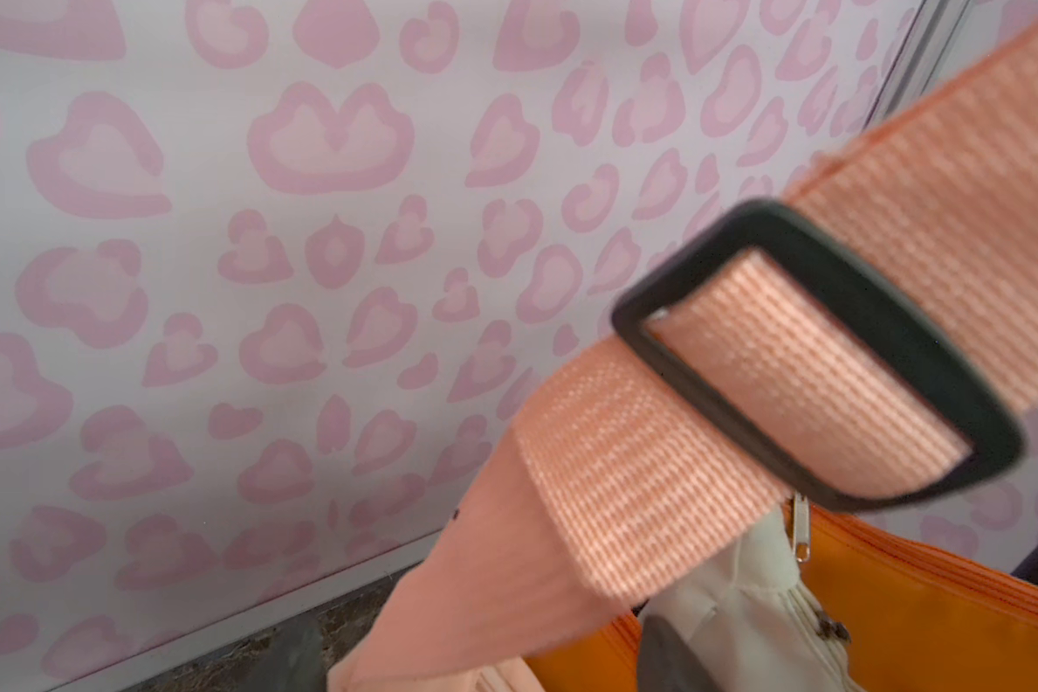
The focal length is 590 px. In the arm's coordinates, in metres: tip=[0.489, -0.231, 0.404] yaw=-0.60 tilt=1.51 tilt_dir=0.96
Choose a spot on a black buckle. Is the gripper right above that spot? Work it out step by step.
Black buckle: at (755, 216)
Where the gripper would land: (478, 643)
Gap right in the picture ≈ 0.020 m
Gap up in the picture ≈ 0.003 m
Picture right, in the arm's axes = (cos(yaw), sin(yaw)) = (cos(-0.60), sin(-0.60)) = (0.825, -0.565)
Picture up, in the arm's axes = (-sin(yaw), cos(yaw)) = (0.565, 0.825)
Move = gap right × picture right + gap up × picture up = 0.020 × (0.825, -0.565) + 0.003 × (0.565, 0.825) = (0.018, -0.009) m
Goal = tip + move = (0.489, -0.231) + (0.018, -0.009) = (0.507, -0.240) m
Distance to move = √(0.018² + (-0.009)²) = 0.02012 m
Lined up (within 0.02 m)? 0.02012 ≥ 0.02, so no
